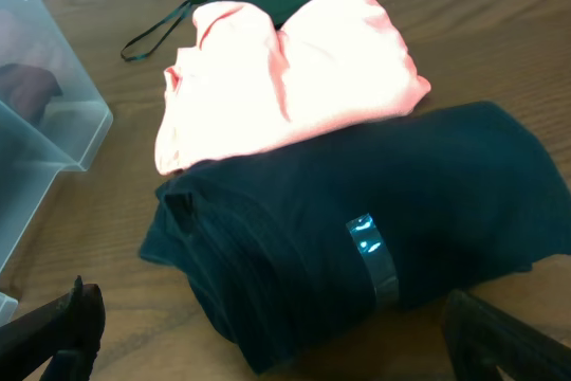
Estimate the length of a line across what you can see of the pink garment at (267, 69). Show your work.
Real size ≈ 17.6 cm
Endpoints: (165, 93), (402, 39)
Apparent size = √((402 − 165)² + (93 − 39)²) = 243 px
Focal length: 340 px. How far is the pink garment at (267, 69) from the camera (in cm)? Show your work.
Depth = focal length × real size / apparent size = 340 × 17.6 / 243 = 24.6 cm
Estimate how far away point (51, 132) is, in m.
0.26
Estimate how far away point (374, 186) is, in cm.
16.8
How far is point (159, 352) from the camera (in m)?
0.19
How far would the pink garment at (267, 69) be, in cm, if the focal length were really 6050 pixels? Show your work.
Depth = focal length × real size / apparent size = 6050 × 17.6 / 243 = 438.2 cm
